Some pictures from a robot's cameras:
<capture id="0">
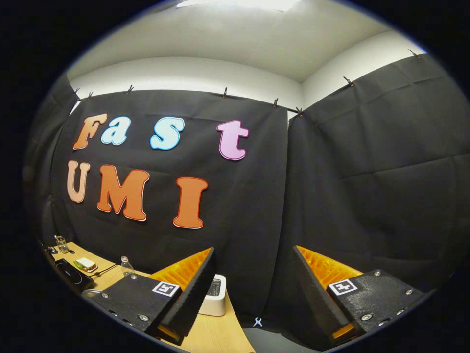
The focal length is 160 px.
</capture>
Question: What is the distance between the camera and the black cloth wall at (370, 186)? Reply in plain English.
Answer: 17.5 inches from the camera.

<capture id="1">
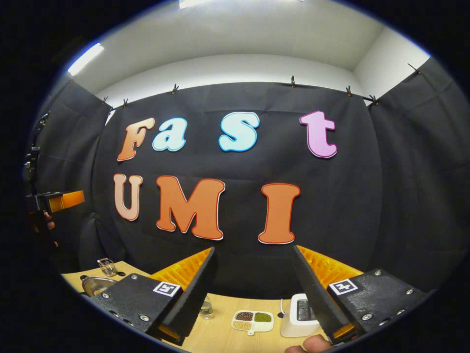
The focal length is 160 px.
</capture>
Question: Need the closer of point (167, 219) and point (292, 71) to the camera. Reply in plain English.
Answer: Going with point (167, 219).

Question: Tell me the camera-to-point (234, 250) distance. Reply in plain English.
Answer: The camera is 25.7 inches from point (234, 250).

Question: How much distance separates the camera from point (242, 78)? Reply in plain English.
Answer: 44.5 inches from the camera.

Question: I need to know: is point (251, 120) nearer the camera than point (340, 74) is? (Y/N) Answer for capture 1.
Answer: Y

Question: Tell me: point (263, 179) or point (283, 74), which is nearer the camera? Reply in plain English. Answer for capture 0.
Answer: Point (263, 179) is in front.

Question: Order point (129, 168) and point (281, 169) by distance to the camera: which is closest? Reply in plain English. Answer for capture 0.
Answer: Pretty sure it's point (129, 168).

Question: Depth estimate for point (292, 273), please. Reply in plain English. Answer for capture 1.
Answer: 22.6 inches or so.

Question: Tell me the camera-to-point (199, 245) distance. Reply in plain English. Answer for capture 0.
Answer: Somewhere near 31.1 inches.

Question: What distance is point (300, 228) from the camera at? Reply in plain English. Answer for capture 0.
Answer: Depth: 31.3 inches.

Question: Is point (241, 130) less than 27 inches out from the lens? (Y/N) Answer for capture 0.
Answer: N

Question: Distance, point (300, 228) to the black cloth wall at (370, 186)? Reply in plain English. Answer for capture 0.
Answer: Close to 19.2 inches.

